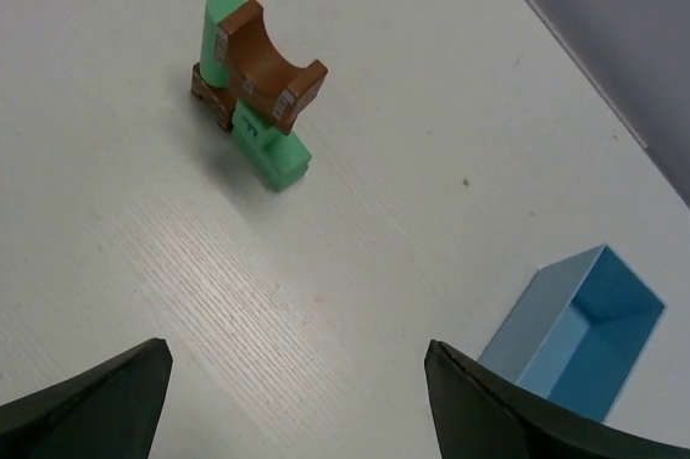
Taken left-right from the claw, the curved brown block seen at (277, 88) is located 0.02 metres left.
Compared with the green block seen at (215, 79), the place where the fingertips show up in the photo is lower.
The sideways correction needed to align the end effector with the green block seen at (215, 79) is 0.07 metres left.
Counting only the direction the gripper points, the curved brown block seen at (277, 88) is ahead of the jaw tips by 0.19 metres.
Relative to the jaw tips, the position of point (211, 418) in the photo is lower.
